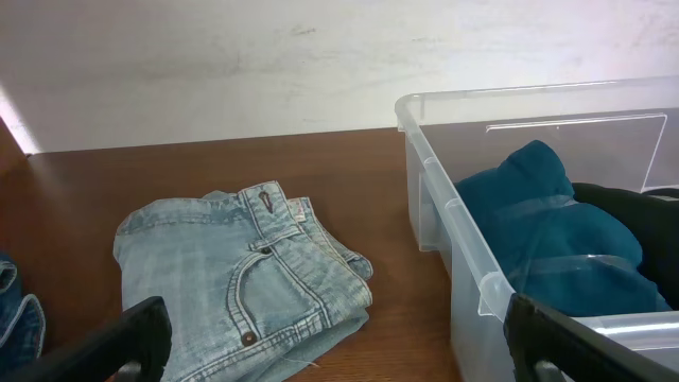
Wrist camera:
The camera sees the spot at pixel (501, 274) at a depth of 14.6 cm.
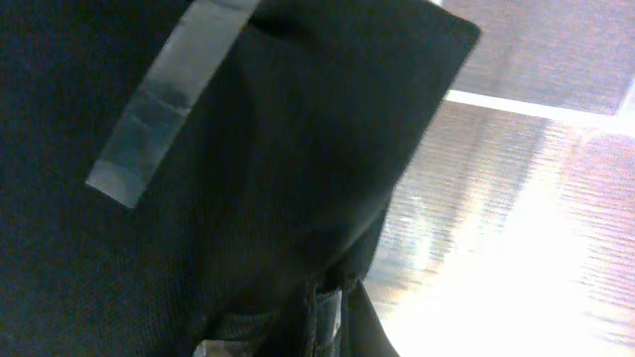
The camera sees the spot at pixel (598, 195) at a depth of 12.3 cm.
